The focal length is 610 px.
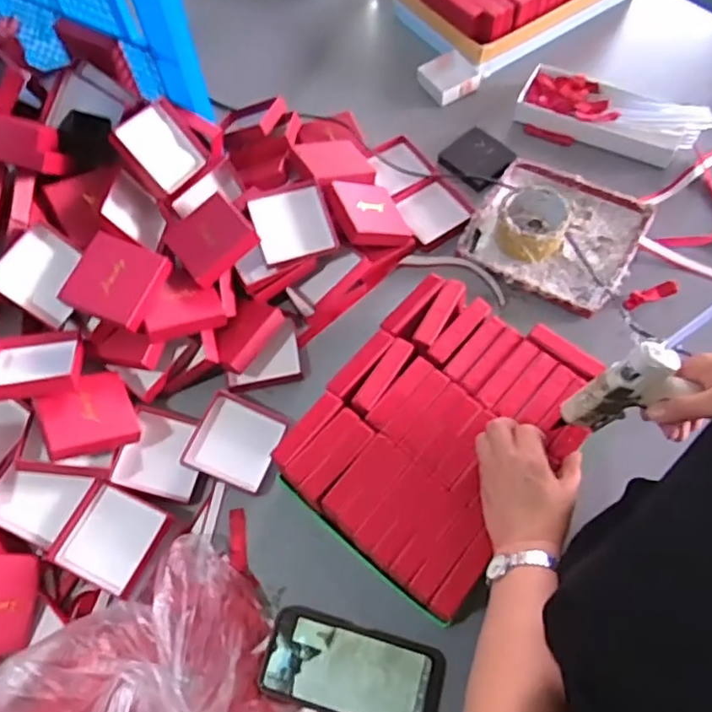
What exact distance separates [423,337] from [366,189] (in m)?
0.268

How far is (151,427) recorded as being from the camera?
70.7cm

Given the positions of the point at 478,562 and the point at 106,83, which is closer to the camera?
the point at 478,562

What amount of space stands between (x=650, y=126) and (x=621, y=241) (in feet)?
0.666

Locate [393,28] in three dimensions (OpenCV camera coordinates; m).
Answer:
(0.066, -0.578, 1.079)

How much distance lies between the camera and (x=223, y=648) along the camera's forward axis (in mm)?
577

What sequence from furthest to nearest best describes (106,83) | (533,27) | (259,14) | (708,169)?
(259,14) → (533,27) → (708,169) → (106,83)

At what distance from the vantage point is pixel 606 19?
3.532ft

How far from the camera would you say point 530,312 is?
785 millimetres

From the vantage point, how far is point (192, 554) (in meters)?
0.641

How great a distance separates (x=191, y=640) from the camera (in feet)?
1.871

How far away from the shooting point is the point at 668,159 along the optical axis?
0.878 meters

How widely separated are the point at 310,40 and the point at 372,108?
195 millimetres

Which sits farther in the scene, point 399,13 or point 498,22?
point 399,13

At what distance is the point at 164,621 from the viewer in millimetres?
558

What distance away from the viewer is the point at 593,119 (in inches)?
35.64

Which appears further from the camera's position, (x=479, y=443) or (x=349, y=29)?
(x=349, y=29)

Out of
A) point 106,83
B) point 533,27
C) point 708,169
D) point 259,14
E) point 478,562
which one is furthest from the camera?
point 259,14

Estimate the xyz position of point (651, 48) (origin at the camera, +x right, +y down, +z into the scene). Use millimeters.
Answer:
(557, -579, 1153)

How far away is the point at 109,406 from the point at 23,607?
213 millimetres

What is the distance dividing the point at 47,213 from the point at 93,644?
0.485 m

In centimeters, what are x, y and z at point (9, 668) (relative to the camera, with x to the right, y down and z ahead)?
(-29.3, 26.5, 51.7)

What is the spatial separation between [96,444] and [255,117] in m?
0.530
